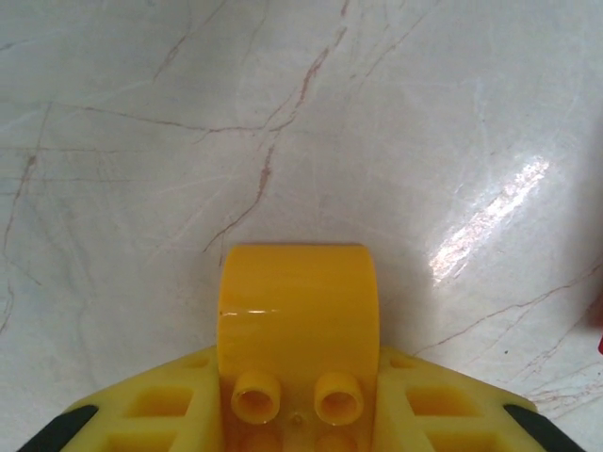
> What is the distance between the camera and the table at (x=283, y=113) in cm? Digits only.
7.8
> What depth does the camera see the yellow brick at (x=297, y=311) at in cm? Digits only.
7.1
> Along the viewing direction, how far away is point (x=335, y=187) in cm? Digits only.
8.2
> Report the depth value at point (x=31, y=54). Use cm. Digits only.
7.8
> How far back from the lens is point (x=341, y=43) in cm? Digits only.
7.4
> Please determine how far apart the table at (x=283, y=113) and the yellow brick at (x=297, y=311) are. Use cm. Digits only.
4.1
